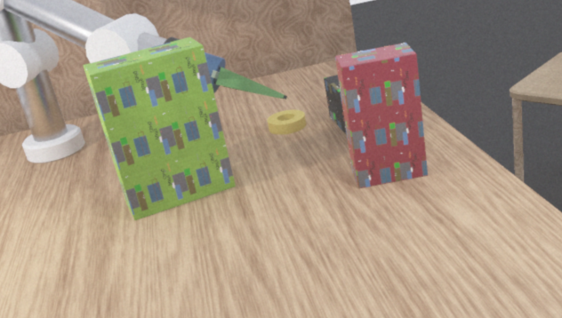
Say the depth of the box at (162, 125).
Approximately 0.953 meters
The surface at (226, 130) is how far from the camera?
Approximately 1.251 meters
Say the depth of the surface at (375, 76).
Approximately 0.885 meters
What distance separates the surface at (404, 221) from the camera?
Approximately 0.849 meters
Roughly how far is the surface at (404, 221) from the box at (162, 125) in the actual scene?
Approximately 0.360 meters
Camera distance of the surface at (358, 169)?
Approximately 0.937 meters
How far from the camera would you say the surface at (228, 182) is?
Approximately 1.020 meters
